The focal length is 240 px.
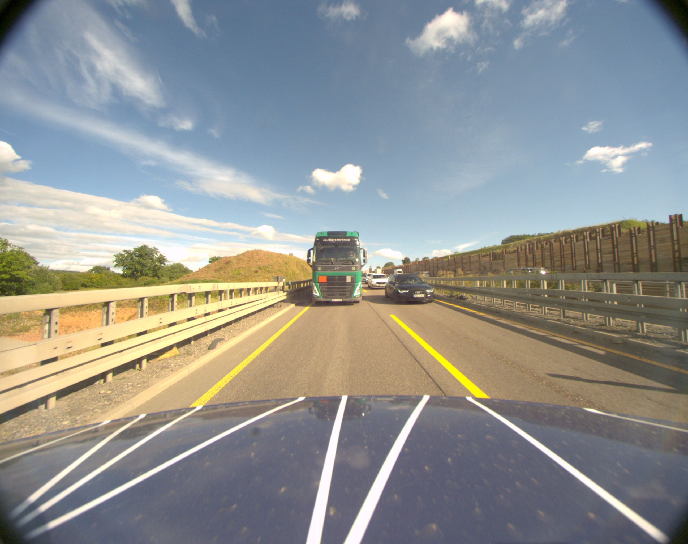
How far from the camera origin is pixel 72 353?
2711 millimetres

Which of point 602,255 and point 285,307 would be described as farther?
point 602,255

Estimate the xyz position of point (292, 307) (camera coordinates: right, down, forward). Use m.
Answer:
(-2.55, 1.58, 11.63)

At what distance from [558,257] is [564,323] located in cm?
2452

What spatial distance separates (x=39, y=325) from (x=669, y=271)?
29189 millimetres

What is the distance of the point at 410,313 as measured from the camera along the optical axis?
960cm

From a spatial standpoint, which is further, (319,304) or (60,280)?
(60,280)

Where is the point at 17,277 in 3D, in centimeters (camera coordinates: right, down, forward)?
(-8596, 84, 6335)

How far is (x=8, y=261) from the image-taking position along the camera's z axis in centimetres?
5662

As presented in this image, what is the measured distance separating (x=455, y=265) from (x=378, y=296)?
1519 inches

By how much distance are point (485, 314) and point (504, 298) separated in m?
1.03

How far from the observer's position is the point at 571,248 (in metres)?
23.9

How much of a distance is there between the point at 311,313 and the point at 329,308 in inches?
52.6

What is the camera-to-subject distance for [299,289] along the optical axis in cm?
1558

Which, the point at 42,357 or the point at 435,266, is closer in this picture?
the point at 42,357

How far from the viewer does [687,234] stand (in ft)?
51.6

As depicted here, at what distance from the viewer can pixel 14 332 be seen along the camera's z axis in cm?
235

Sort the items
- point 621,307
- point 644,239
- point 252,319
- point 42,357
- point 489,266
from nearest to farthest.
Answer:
point 42,357 < point 621,307 < point 252,319 < point 644,239 < point 489,266

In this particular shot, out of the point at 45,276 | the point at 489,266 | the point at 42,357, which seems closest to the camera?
the point at 42,357

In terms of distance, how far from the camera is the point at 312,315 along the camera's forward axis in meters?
9.88

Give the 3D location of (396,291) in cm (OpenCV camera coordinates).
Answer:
(252, 81, 1199)

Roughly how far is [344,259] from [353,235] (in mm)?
1690

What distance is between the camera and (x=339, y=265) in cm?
1135
